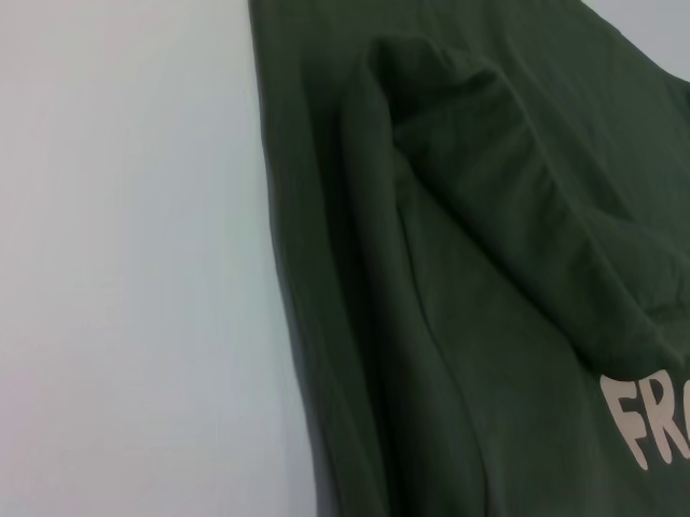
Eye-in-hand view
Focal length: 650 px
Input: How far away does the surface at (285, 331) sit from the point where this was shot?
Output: approx. 8.1 in
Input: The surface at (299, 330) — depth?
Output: approx. 8.3 in
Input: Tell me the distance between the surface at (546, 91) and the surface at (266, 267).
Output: approx. 10.7 in
